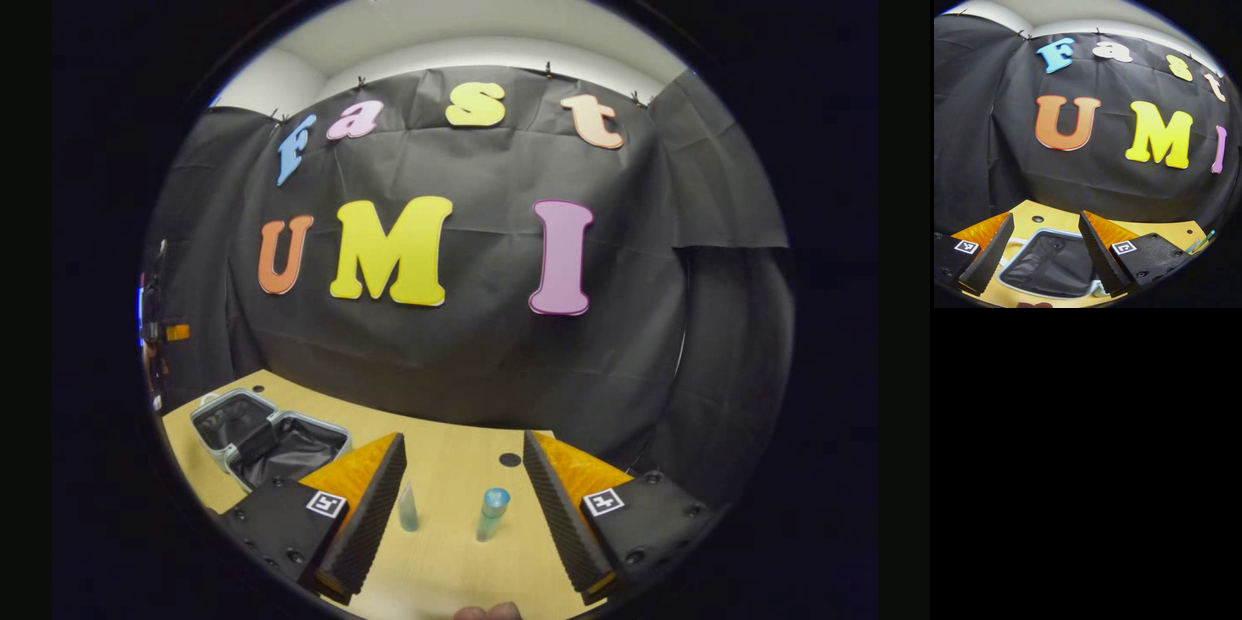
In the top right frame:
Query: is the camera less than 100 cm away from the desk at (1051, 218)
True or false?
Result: true
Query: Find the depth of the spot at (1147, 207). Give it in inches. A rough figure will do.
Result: Depth: 23 in.
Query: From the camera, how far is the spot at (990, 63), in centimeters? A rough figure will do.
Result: The spot at (990, 63) sits about 44 cm away.
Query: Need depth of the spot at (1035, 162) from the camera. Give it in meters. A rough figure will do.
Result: I'd estimate 0.60 m.
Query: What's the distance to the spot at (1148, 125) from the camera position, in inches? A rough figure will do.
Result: Its depth is about 22 in.
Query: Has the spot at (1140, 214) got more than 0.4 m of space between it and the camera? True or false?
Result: true
